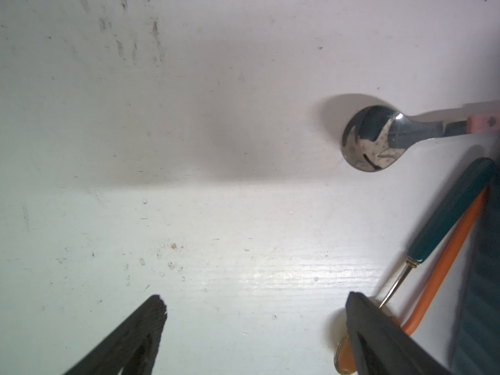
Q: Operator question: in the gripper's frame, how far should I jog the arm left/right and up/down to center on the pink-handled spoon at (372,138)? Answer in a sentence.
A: The alignment correction needed for the pink-handled spoon at (372,138) in gripper coordinates is 6.7 cm to the right and 5.5 cm up.
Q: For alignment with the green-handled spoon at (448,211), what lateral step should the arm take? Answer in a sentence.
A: For the fingers to line up with the green-handled spoon at (448,211), the hand should shift 13.7 cm to the right.
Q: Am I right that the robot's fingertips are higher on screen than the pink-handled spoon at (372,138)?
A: No.
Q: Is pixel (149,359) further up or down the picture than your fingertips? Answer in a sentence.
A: Pixel (149,359) is further down in the picture.
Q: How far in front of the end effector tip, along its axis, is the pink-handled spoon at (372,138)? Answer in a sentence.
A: Projected onto the approach axis, the distance from the fingertips to the pink-handled spoon at (372,138) comes to 6.0 cm.
